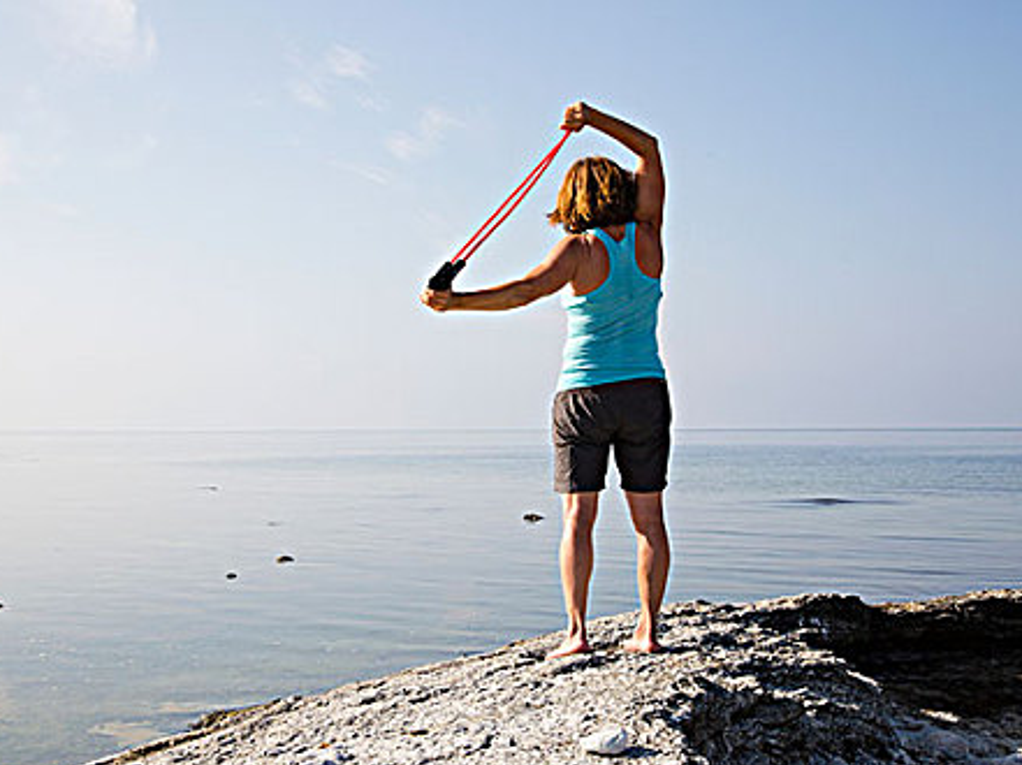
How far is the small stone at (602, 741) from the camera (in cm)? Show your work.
Endpoints: (580, 745), (630, 740)
True span ≈ 16.5 cm
Span in the image = sqrt((630 - 580)^2 + (745 - 740)^2) = 50 px
Focal length ≈ 1080 px
Distance = focal length * true span / span in the image = 1080 * 16.5 / 50 = 356.4 cm
